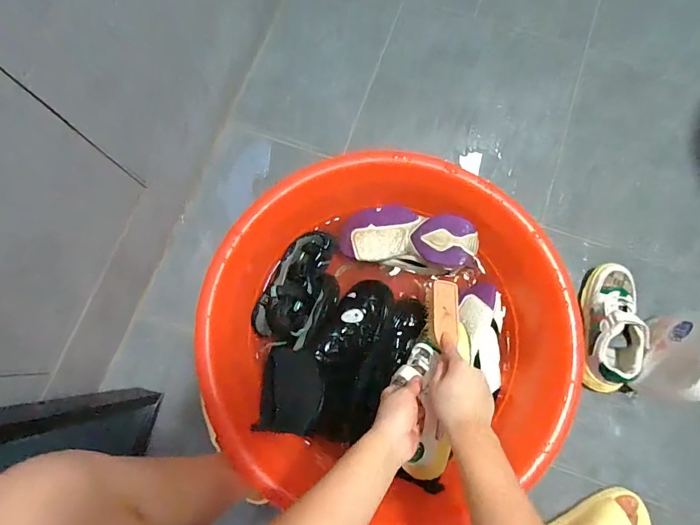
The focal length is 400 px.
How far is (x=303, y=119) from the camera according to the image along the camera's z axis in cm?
79.5

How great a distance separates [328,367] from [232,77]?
1.829 ft

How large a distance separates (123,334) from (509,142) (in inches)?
31.39

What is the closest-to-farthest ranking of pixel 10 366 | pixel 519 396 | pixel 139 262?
1. pixel 10 366
2. pixel 519 396
3. pixel 139 262

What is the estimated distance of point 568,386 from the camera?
530mm

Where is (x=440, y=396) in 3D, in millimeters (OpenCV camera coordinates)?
(105, 154, 461)

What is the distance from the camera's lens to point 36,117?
39.9 cm

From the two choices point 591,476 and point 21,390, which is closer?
point 21,390

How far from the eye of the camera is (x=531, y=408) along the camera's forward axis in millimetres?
569

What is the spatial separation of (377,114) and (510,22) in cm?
35.4

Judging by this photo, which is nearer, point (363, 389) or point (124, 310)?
point (363, 389)

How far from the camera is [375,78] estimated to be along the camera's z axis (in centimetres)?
81.0

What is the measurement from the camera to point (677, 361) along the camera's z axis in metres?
0.679

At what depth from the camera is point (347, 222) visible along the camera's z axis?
67.0 centimetres

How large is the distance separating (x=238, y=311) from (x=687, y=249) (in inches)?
31.71

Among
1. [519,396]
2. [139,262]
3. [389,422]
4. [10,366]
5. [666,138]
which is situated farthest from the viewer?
[666,138]

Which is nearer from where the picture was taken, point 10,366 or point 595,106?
point 10,366

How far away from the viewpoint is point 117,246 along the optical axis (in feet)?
1.945

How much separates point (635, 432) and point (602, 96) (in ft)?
2.101

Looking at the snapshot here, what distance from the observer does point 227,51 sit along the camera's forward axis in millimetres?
704

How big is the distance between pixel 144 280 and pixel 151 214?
0.125m

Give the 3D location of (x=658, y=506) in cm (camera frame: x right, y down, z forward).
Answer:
(50.3, 39.8, 65.0)

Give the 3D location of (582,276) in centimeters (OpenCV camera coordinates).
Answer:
(43.4, 2.7, 74.7)
